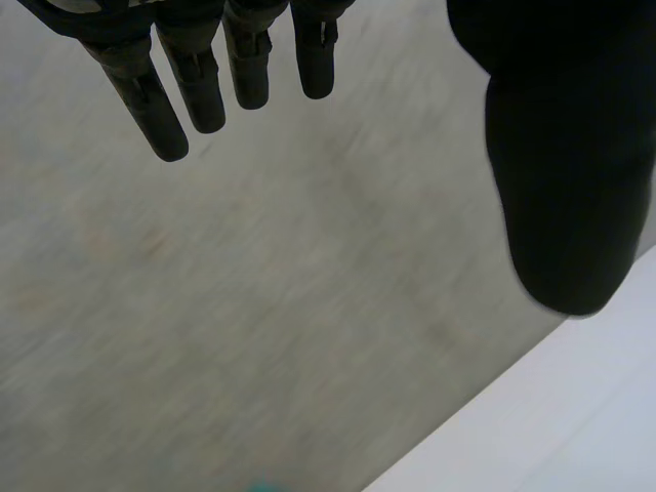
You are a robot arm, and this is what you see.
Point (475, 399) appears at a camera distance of 0.58 m.
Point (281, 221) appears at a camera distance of 0.55 m.
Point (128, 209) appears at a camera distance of 0.49 m.
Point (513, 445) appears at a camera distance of 0.44 m.
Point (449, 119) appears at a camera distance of 0.65 m.
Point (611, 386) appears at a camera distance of 0.44 m.
